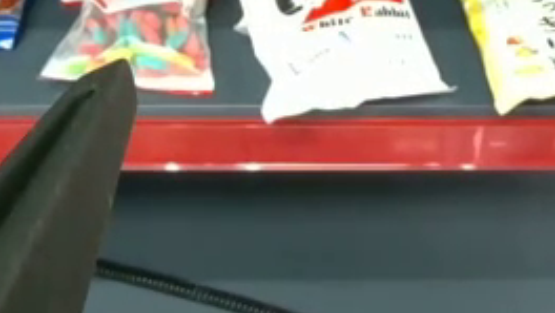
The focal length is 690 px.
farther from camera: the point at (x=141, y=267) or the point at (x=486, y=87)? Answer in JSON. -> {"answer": "point at (x=141, y=267)"}
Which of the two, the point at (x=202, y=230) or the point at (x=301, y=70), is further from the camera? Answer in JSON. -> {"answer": "point at (x=202, y=230)"}
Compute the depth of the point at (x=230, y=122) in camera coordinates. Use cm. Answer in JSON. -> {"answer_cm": 48.1}
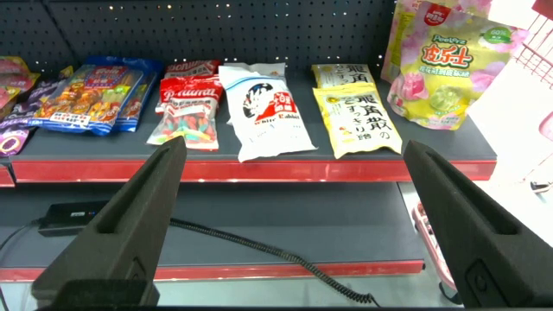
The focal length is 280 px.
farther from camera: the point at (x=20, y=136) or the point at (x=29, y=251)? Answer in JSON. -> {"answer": "point at (x=29, y=251)"}
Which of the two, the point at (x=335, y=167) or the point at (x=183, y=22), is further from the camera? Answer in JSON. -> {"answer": "point at (x=183, y=22)"}
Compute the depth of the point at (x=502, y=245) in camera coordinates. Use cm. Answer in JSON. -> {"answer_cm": 8.1}
